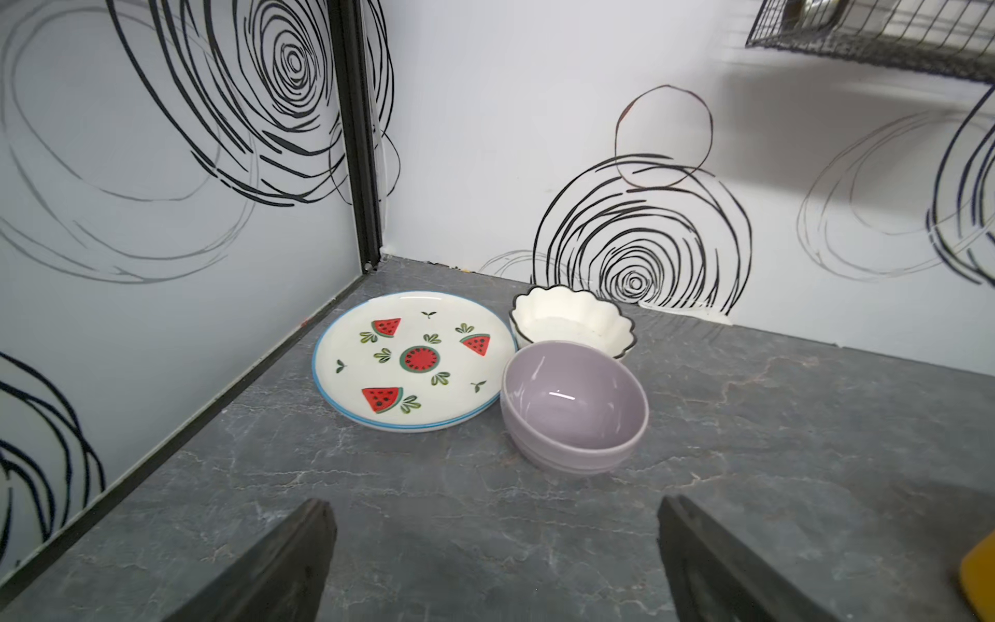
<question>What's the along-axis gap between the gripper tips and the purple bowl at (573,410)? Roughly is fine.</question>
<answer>18 cm</answer>
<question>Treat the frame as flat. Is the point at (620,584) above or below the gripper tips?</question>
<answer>below</answer>
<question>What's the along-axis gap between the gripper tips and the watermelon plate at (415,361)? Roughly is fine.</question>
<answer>24 cm</answer>
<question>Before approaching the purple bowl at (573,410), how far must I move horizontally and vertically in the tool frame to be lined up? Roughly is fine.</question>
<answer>7 cm to the right, then 12 cm down</answer>
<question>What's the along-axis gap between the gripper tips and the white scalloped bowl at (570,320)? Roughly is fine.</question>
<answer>33 cm</answer>
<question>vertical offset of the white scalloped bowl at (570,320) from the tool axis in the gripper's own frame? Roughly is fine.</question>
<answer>12 cm down</answer>
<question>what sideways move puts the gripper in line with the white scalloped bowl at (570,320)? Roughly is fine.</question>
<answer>10 cm to the right</answer>
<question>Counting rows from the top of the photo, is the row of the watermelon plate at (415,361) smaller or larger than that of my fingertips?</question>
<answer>smaller</answer>
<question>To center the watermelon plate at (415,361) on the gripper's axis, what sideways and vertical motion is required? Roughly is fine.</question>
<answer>8 cm to the left, then 12 cm down</answer>
